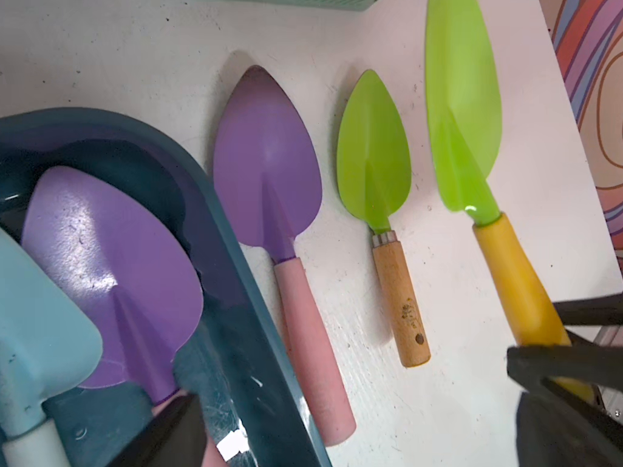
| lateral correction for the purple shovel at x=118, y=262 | left |
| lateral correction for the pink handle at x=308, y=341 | left |
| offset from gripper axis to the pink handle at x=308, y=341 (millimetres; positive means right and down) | -29, 101 |
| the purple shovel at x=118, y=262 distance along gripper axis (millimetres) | 103 |
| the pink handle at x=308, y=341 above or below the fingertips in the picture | above |
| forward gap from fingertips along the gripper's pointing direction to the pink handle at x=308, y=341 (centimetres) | 12 |
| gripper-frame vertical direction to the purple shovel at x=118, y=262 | down |
